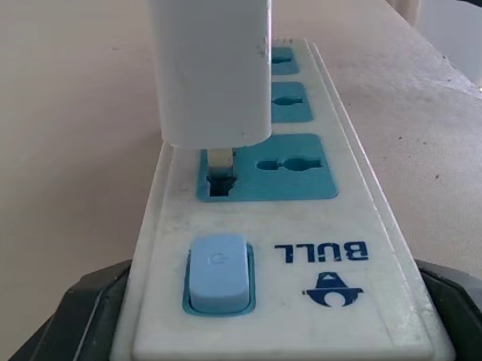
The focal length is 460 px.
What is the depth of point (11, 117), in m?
0.23
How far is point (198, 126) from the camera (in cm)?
9.8
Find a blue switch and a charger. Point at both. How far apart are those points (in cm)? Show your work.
Blue switch: at (220, 275), depth ~ 8.4 cm
Charger: at (206, 56), depth ~ 8.4 cm
Gap in the image plane ~ 4.1 cm
Depth gap = 8.4 - 8.4 = 0.0 cm
Straight-line distance = sqrt(gap in the image plane**2 + depth gap**2) = sqrt(4.1**2 + 0.0**2) = 4.1 cm
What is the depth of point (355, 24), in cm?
33.4
